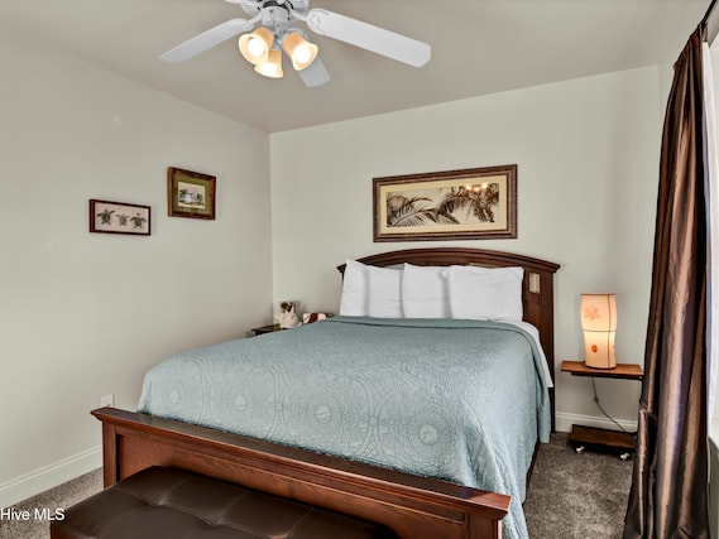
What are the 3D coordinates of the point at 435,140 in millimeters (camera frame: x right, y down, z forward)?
(621, -1058, 3733)

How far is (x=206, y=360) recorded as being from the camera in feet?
6.59

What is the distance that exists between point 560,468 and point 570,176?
1.97m

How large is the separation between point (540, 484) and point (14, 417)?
289 cm

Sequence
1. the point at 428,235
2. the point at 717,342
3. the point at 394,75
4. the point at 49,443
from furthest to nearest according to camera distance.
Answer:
the point at 428,235 > the point at 394,75 > the point at 49,443 > the point at 717,342

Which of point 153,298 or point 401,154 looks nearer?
point 153,298

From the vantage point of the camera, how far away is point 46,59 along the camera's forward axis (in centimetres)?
264

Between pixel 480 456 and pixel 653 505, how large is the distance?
0.96 m

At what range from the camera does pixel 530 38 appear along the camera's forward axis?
2.64m

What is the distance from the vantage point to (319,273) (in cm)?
425

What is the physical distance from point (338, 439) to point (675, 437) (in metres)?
1.32

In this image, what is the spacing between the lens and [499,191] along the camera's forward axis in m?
3.51

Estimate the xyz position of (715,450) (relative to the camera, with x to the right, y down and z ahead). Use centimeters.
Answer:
(135, 69, 174)

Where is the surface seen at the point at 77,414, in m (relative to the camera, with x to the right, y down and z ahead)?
(-1.73, 0.89, 2.76)

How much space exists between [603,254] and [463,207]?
3.46 feet

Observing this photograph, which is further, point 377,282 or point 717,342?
point 377,282

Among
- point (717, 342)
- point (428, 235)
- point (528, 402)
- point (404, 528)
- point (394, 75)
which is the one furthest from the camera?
point (428, 235)

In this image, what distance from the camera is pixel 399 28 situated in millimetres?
2478

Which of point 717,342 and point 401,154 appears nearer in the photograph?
point 717,342

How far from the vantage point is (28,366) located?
2.52 metres

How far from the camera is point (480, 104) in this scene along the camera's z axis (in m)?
3.55

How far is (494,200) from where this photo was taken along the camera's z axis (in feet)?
11.6

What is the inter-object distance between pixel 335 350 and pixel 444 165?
6.89 feet
